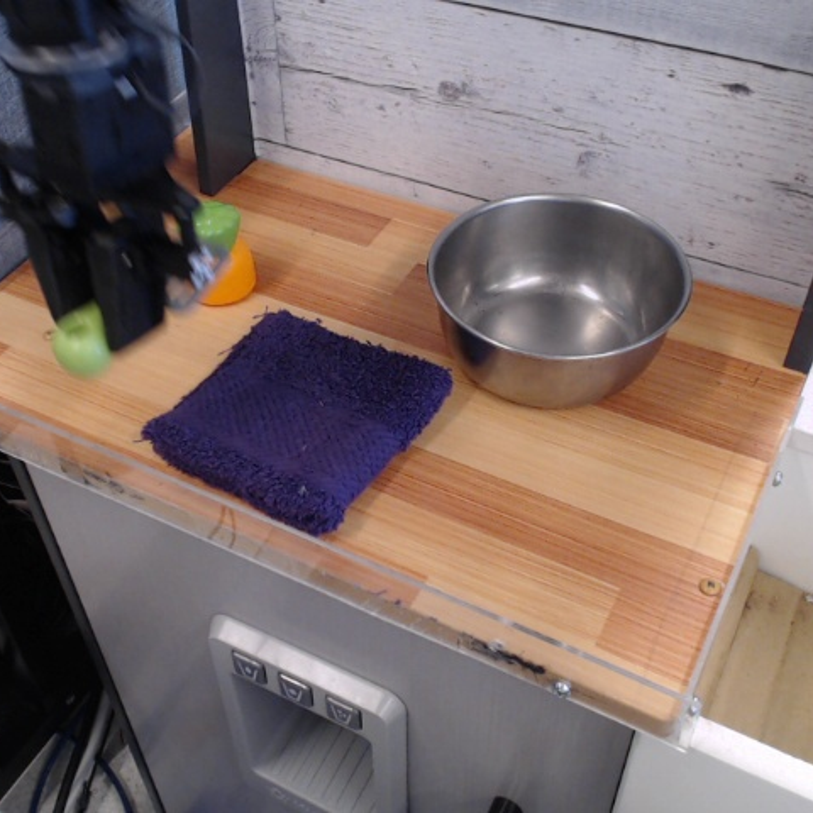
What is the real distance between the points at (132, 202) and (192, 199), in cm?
2.1
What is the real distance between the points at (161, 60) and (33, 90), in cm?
4.7
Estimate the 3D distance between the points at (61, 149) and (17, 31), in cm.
4.0
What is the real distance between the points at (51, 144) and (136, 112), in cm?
3.2
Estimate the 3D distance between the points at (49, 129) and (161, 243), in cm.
5.3
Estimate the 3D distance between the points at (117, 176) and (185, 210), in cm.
3.7
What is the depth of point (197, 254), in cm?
36.2
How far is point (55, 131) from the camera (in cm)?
35.4
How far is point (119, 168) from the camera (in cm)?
36.7
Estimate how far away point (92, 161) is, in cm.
35.5
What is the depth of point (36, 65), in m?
0.331
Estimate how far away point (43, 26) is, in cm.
33.3
